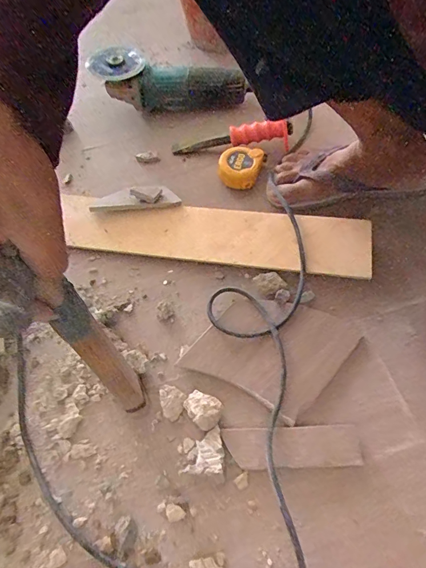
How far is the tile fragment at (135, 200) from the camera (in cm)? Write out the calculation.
Opposite edges: (88, 206), (181, 200)
Physical size ≈ 14.1 cm
Size in pixels = √((181 - 88)² + (206 - 200)²) = 93 px
Focal length ≈ 380 px
Distance from the camera = focal length × physical size / size in pixels = 380 × 14.1 / 93 = 57.6 cm
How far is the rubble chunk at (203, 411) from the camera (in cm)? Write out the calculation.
Opposite edges: (190, 393), (218, 424)
Physical size ≈ 4.7 cm
Size in pixels = √((218 - 190)² + (424 - 393)²) = 42 px
Distance from the camera = focal length × physical size / size in pixels = 380 × 4.7 / 42 = 42.5 cm
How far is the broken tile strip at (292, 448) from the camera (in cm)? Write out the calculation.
Opposite edges: (228, 450), (360, 445)
Physical size ≈ 14.4 cm
Size in pixels = √((360 - 228)² + (450 - 445)²) = 132 px
Distance from the camera = focal length × physical size / size in pixels = 380 × 14.4 / 132 = 41.5 cm
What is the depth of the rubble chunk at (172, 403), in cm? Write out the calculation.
Opposite edges: (171, 385), (171, 422)
Physical size ≈ 4.3 cm
Size in pixels = 422 - 385 = 37 px
Distance from the camera = focal length × physical size / size in pixels = 380 × 4.3 / 37 = 44.2 cm
